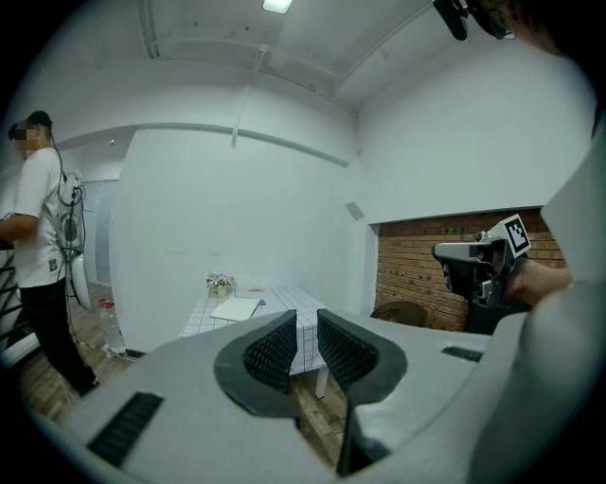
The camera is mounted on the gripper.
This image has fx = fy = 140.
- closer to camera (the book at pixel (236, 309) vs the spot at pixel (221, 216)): the book at pixel (236, 309)
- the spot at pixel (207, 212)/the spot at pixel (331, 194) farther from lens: the spot at pixel (331, 194)
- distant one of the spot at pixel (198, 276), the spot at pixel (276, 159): the spot at pixel (276, 159)
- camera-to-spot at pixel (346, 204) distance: 159.1 cm
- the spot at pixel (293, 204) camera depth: 132.5 cm
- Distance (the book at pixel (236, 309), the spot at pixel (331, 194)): 139.4 cm
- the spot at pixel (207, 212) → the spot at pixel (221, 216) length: 11.6 cm
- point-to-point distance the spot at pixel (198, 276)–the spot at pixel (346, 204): 162.6 cm
